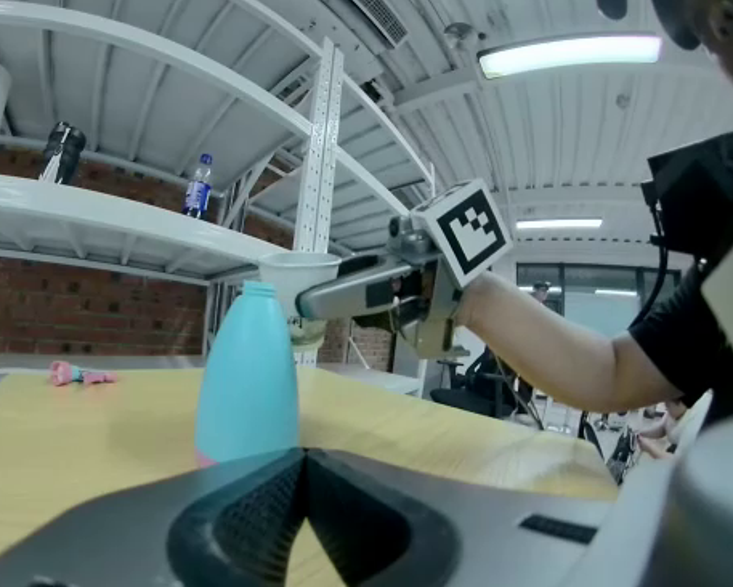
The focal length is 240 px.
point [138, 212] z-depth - 29.5 cm
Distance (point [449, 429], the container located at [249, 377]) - 28.1 cm
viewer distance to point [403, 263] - 20.7 cm
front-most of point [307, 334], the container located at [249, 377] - The container located at [249, 377]
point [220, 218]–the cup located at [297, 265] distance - 106.6 cm
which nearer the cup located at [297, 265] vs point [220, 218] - The cup located at [297, 265]
